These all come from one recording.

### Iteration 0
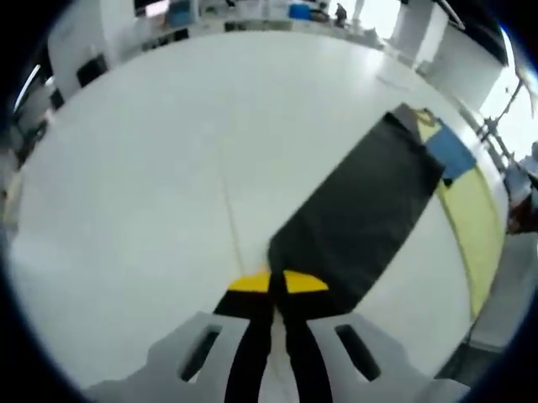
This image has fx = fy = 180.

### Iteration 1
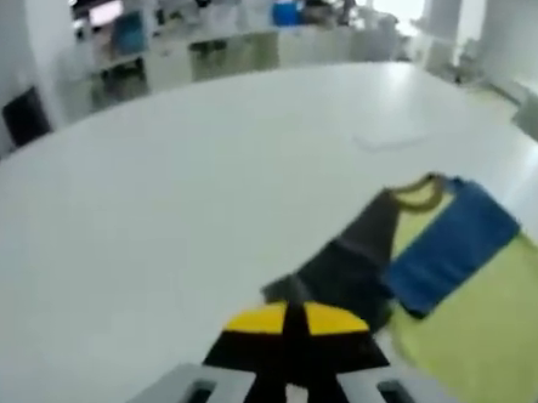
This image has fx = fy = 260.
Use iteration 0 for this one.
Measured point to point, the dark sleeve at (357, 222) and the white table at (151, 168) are 216 millimetres apart.
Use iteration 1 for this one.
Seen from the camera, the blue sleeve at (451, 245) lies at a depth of 315 millimetres.
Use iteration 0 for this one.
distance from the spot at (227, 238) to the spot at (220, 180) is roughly 56 millimetres
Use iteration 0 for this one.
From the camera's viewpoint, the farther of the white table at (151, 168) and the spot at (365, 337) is the white table at (151, 168).
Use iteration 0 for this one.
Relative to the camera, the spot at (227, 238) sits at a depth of 136 millimetres.
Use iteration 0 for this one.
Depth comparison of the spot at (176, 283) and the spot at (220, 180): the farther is the spot at (220, 180).
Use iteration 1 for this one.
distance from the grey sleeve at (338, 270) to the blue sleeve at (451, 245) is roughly 185 millimetres
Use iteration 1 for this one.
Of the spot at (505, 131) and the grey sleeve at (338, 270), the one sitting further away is the spot at (505, 131).
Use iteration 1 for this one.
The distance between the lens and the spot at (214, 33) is 1800 millimetres.
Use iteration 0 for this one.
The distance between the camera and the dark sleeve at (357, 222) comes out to 145 millimetres.
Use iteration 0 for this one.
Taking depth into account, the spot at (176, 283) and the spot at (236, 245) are 60 millimetres apart.
